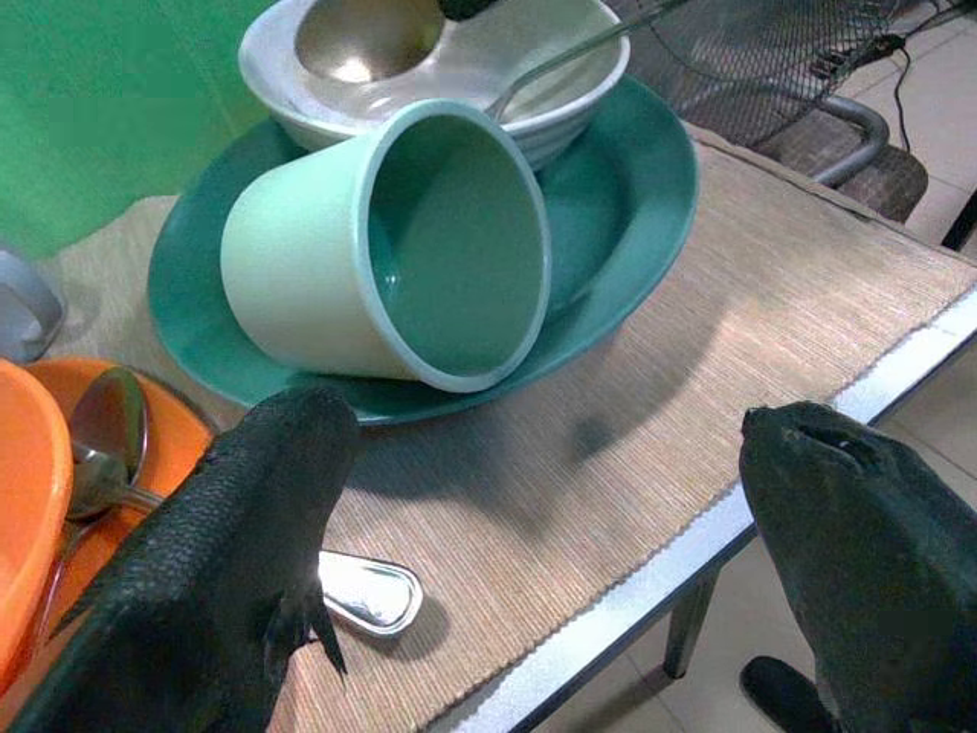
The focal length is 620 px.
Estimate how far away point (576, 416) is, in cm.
21.1
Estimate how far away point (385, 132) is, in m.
0.153
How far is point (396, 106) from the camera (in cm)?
29.3
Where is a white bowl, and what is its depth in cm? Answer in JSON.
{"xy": [493, 46], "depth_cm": 28.4}
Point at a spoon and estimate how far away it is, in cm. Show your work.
Position in the image: (354, 41)
Opposite edges: (295, 41), (435, 41)
Size in pixels = 435 - 295 = 140 px
True size ≈ 6.5 cm
Distance = focal length * true size / size in pixels = 620 * 6.5 / 140 = 28.8 cm
